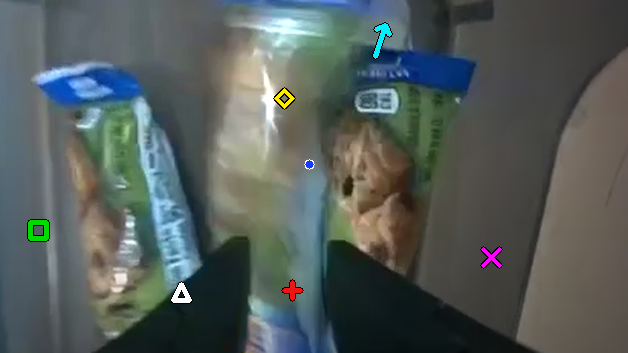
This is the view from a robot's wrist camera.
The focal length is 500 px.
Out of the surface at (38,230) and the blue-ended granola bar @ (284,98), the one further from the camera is the surface at (38,230).
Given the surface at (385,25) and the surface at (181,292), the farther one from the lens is the surface at (385,25).
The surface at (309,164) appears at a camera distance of 0.127 m.
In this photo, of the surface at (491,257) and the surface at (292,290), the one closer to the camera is the surface at (292,290).
